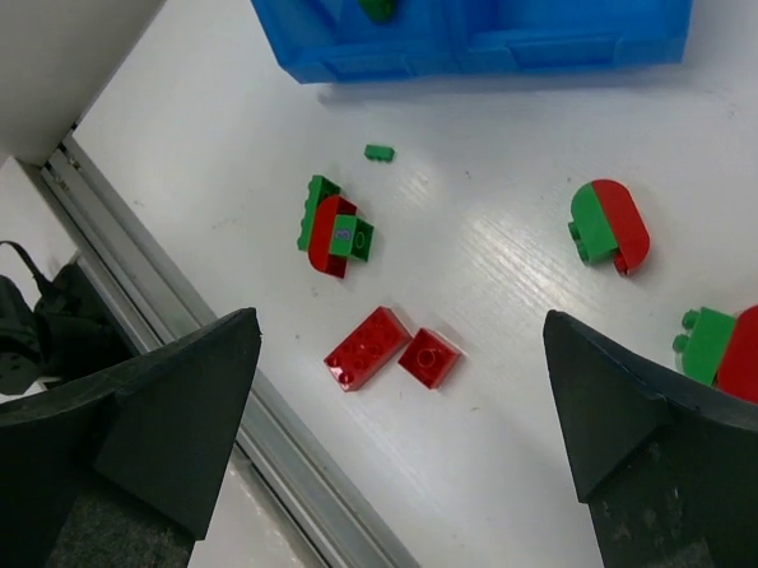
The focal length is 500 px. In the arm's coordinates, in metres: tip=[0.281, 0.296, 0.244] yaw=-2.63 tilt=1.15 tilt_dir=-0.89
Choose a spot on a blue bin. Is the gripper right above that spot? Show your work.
Blue bin: pixel (474, 14)
Where the gripper would land: (527, 360)
Error right in the picture ≈ -0.015 m
Error up in the picture ≈ 0.239 m
Picture right, in the arm's axes = (cos(yaw), sin(yaw)) = (cos(-2.63), sin(-2.63)) = (-0.872, -0.490)
Picture up, in the arm's axes = (-sin(yaw), cos(yaw)) = (0.490, -0.872)
Move = error right × picture right + error up × picture up = -0.015 × (-0.872, -0.490) + 0.239 × (0.490, -0.872) = (0.130, -0.201) m
New position = tip + move = (0.281, 0.296) + (0.130, -0.201) = (0.411, 0.095) m
Length of the move = √(0.130² + (-0.201)²) = 0.239 m
Lined up (within 0.02 m)? 0.239 ≥ 0.02, so no
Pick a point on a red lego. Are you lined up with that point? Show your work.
Red lego: pixel (380, 335)
Where the gripper would land: (527, 360)
Error right in the picture ≈ -0.106 m
Error up in the picture ≈ 0.018 m
Picture right, in the arm's axes = (cos(yaw), sin(yaw)) = (cos(-2.63), sin(-2.63)) = (-0.872, -0.490)
Picture up, in the arm's axes = (-sin(yaw), cos(yaw)) = (0.490, -0.872)
Move = error right × picture right + error up × picture up = -0.106 × (-0.872, -0.490) + 0.018 × (0.490, -0.872) = (0.101, 0.036) m
New position = tip + move = (0.281, 0.296) + (0.101, 0.036) = (0.382, 0.332) m
Length of the move = √(0.101² + 0.036²) = 0.107 m
Lined up (within 0.02 m)? 0.107 ≥ 0.02, so no
